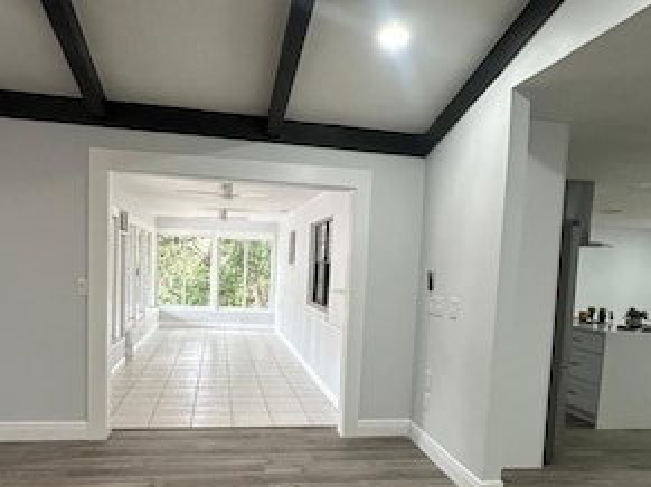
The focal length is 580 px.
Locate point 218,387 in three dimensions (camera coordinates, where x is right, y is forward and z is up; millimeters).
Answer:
(-1242, 6578, -1711)

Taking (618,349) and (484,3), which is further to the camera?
(618,349)

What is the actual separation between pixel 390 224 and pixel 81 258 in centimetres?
252

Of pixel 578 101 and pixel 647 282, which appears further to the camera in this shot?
pixel 647 282

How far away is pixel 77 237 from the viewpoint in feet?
15.1

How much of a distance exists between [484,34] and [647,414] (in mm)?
4106

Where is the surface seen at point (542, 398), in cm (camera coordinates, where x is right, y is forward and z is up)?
(163, 418, -118)

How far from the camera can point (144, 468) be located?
389cm

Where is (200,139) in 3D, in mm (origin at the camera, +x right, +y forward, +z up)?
(-986, 4772, 781)

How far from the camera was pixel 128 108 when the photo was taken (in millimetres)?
4624

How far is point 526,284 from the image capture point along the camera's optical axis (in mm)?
4112

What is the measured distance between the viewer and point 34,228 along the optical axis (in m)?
4.56

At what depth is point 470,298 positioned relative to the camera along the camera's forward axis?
12.9 ft

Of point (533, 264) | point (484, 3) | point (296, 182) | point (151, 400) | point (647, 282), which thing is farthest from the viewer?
point (647, 282)

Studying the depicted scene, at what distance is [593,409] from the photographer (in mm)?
5519

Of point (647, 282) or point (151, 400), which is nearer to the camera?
point (151, 400)

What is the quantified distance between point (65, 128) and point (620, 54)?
3810 mm

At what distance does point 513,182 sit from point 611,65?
81cm

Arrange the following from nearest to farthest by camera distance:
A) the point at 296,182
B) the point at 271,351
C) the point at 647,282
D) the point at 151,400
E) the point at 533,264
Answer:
the point at 533,264 < the point at 296,182 < the point at 151,400 < the point at 271,351 < the point at 647,282

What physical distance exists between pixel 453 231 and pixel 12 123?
3399 mm

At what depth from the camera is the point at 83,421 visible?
14.8ft

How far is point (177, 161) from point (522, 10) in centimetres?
268

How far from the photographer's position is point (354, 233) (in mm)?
4930
